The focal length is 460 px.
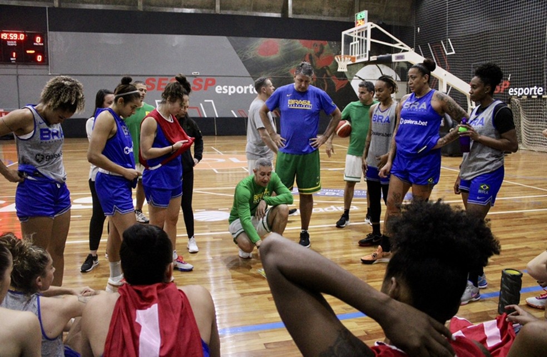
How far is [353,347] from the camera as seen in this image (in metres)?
1.12

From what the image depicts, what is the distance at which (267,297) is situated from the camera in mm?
3873

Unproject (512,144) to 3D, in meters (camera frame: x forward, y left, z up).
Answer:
(3.71, -1.91, 0.27)

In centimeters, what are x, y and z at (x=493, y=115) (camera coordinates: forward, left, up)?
(377, -180, 51)

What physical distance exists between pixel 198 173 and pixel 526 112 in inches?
426

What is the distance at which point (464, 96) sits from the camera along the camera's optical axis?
16.7 m

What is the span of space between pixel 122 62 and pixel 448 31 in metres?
12.2

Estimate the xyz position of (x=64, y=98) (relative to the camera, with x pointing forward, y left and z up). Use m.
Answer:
(3.09, 1.40, 0.54)

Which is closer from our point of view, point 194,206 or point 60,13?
point 194,206

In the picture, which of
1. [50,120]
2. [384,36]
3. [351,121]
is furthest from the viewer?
[384,36]

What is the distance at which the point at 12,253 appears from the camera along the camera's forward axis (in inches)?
83.4

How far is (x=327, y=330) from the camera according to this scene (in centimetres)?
112

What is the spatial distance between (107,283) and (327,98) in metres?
2.99

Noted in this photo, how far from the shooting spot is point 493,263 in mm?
4684

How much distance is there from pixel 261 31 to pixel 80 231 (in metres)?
14.5

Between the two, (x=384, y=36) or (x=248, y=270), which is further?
(x=384, y=36)

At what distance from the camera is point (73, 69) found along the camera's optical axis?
16.7m

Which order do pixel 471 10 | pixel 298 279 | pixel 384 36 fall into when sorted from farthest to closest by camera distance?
pixel 384 36 > pixel 471 10 > pixel 298 279

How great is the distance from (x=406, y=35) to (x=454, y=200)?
14.0 meters

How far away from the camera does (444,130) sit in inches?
593

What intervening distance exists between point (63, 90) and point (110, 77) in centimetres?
1502

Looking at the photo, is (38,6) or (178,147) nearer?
(178,147)

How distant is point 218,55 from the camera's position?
1808cm
